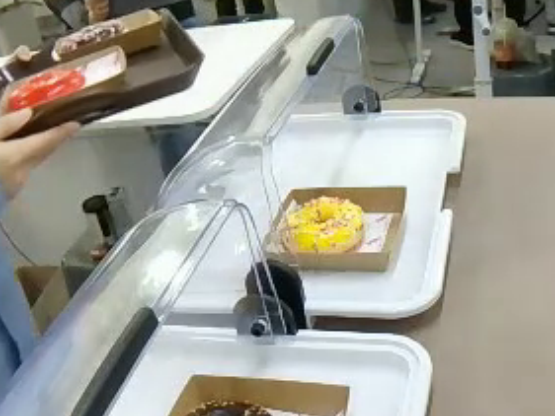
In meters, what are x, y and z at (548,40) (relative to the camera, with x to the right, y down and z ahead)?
(1.169, -0.755, 2.930)

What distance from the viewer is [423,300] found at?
0.64 meters

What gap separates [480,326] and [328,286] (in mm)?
159

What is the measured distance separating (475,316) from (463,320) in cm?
1.2

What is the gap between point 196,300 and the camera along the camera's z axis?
721 mm

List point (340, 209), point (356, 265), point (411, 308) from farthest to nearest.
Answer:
1. point (340, 209)
2. point (356, 265)
3. point (411, 308)

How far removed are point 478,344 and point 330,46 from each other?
1.232 ft

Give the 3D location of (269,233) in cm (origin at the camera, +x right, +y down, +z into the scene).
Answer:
(-0.9, 2.8, 78.9)

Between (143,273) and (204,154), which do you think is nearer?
(143,273)

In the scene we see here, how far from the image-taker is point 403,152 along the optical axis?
3.107 ft

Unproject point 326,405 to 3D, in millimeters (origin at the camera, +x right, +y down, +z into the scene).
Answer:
(39, 160, 566)

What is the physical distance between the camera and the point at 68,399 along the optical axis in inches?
14.57

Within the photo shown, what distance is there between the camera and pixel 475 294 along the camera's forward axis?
0.68 meters

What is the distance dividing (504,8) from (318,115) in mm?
2214

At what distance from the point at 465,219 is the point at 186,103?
0.72 meters

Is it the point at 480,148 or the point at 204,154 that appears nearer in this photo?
the point at 204,154

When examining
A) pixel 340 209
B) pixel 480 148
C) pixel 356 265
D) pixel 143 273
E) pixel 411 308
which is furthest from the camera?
pixel 480 148

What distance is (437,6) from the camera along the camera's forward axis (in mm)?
4956

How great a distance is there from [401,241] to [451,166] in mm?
153

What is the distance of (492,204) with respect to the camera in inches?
32.09

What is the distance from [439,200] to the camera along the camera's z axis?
0.80 meters

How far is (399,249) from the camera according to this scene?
2.474ft

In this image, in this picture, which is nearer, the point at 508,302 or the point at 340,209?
the point at 508,302
